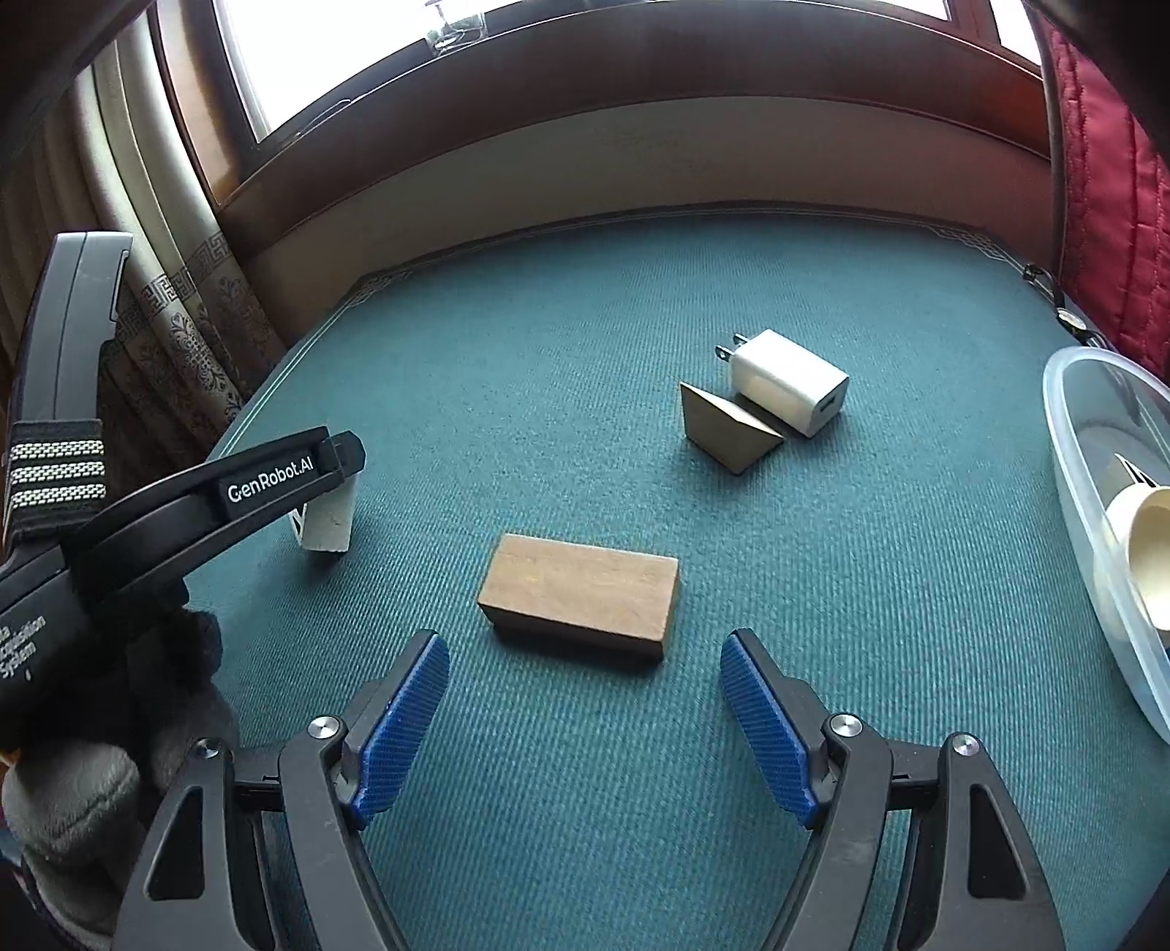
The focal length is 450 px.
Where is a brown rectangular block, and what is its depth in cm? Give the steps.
Pixel: (582, 589)
Endpoints: (569, 641), (586, 545)
Span in the image = √((586 − 569)² + (641 − 545)²) = 97 px
Physical span ≈ 3.0 cm
Depth = focal length × physical span ÷ span in the image = 450 × 3.0 ÷ 97 = 13.9 cm
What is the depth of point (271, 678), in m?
0.15
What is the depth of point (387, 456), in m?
0.22
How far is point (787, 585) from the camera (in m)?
0.13
